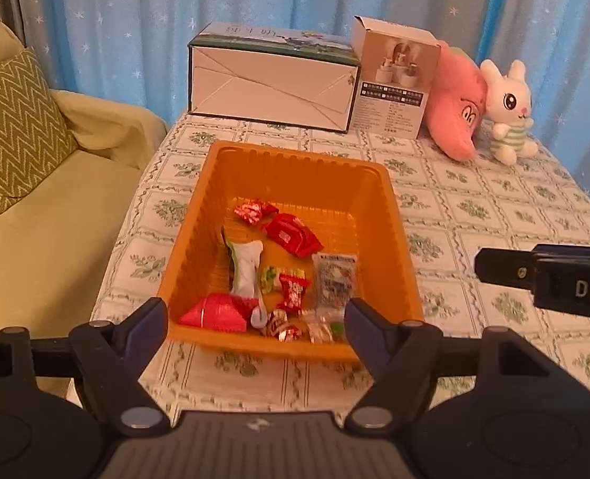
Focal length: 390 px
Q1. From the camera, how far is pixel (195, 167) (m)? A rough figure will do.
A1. 0.51 metres.

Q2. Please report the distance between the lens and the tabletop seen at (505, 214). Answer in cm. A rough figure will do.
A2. 54 centimetres.

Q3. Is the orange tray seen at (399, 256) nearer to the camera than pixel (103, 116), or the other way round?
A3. The orange tray seen at (399, 256).

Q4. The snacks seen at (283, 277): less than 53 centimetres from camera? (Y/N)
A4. Y.

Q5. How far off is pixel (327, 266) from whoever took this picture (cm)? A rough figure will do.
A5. 40 centimetres.

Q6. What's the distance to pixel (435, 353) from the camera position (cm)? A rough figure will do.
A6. 9 centimetres.

